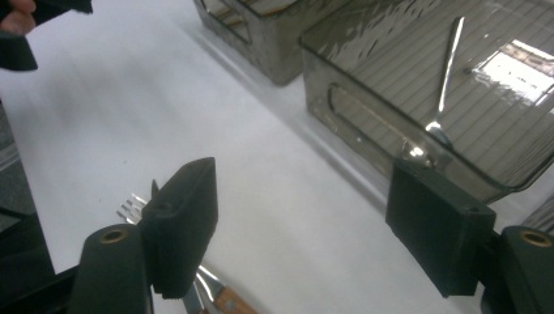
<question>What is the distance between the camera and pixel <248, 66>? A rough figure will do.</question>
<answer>About 12 inches</answer>
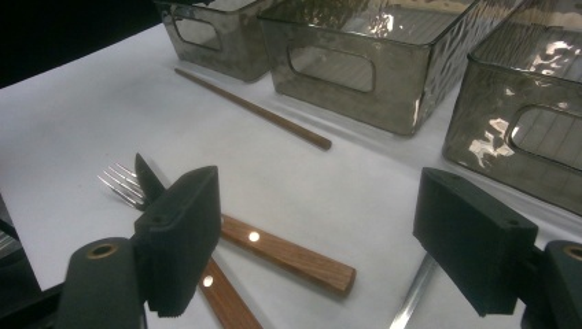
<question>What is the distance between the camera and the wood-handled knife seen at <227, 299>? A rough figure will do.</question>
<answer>About 6 inches</answer>
